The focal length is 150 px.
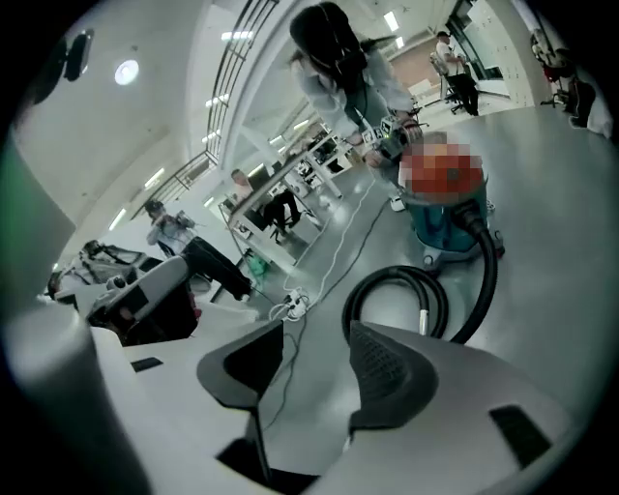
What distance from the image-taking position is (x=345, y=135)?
1.919 ft

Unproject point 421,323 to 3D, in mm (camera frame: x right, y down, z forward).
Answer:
(361, 251, 397)

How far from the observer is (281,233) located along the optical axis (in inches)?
91.38

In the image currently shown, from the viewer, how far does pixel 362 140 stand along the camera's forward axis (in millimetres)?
566

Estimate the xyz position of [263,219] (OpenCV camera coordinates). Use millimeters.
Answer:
(-764, -442, 2124)

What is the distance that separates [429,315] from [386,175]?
0.617 m

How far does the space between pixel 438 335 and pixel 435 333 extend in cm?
1.4

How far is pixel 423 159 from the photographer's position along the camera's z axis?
320mm

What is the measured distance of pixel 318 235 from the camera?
4.833 ft

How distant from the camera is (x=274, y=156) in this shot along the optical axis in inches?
115.60

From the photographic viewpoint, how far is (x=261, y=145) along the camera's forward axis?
2810 millimetres

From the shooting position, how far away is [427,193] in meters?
0.341

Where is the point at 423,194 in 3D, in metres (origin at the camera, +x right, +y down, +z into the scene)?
(0.318, -0.159, 0.355)

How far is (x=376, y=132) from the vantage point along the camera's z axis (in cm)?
49.8
